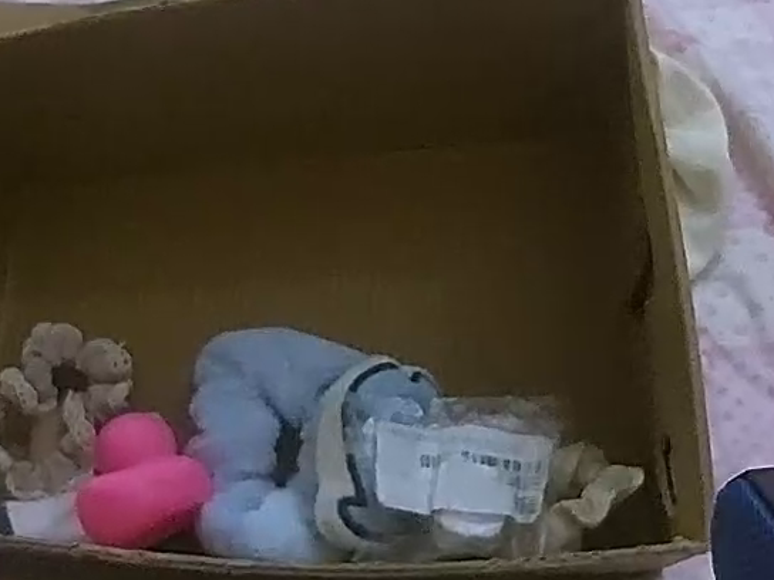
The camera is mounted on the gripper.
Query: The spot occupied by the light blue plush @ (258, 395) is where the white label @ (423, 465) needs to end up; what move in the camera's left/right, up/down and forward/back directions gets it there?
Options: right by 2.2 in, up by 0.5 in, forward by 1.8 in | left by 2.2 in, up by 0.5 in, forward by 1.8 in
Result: left by 2.2 in, up by 0.5 in, forward by 1.8 in
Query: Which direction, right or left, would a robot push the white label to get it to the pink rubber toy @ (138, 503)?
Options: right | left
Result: left
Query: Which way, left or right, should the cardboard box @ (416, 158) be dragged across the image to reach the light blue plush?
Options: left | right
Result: left
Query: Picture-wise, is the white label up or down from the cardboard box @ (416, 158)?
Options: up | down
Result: down
